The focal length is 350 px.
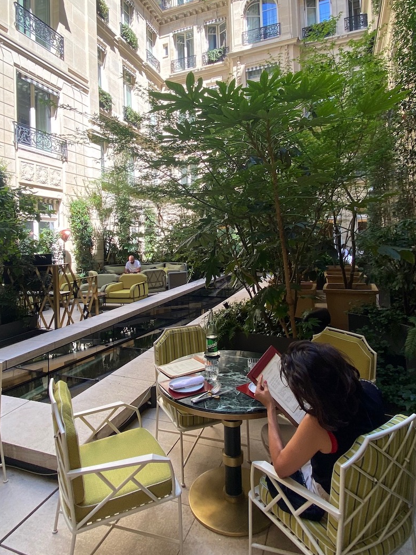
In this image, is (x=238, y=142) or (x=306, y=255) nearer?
(x=238, y=142)

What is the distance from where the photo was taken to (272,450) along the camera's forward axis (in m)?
1.75

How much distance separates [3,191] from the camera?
18.8 ft

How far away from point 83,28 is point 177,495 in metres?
14.7

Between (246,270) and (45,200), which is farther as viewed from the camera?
(45,200)

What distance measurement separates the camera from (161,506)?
247 centimetres

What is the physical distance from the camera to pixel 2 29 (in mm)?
8535

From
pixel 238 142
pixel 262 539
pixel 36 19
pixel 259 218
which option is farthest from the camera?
pixel 36 19

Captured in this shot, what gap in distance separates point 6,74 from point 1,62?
30 cm

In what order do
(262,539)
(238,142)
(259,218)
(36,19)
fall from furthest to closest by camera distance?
(36,19) > (259,218) > (238,142) > (262,539)

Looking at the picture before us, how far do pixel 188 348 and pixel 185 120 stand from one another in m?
1.92

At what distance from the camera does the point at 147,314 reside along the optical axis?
23.2 ft

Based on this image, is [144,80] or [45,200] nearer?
[45,200]

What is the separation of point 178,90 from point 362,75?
339 cm

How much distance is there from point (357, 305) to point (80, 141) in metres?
10.7

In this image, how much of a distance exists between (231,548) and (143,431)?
750mm

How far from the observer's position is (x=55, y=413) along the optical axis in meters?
1.67

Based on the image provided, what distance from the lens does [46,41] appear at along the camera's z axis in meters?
10.2

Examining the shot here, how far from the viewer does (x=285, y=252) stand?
3.09m

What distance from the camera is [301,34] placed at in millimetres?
15783

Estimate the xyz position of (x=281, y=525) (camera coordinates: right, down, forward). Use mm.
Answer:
(335, 1126, 1832)

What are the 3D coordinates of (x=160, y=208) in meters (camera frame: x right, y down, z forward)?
(-1.58, -2.30, 11.31)

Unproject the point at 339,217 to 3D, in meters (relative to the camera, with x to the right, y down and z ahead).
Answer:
(2.14, -1.02, 5.82)
